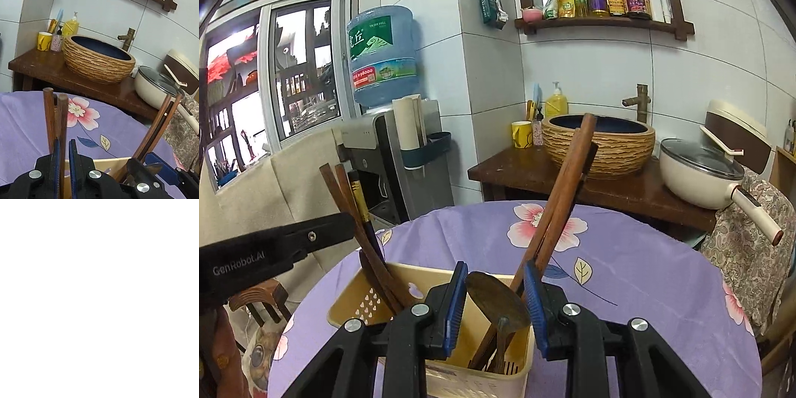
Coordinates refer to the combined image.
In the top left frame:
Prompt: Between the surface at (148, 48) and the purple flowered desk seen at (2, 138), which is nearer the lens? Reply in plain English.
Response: The purple flowered desk seen at (2, 138) is in front.

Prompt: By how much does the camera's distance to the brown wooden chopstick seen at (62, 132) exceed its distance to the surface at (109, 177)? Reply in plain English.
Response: That's about 4.3 cm.

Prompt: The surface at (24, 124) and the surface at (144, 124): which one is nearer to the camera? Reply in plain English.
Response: That would be the surface at (24, 124).

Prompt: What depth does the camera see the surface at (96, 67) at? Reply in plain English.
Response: Close to 66.7 cm.

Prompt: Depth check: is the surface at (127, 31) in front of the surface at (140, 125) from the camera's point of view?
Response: No

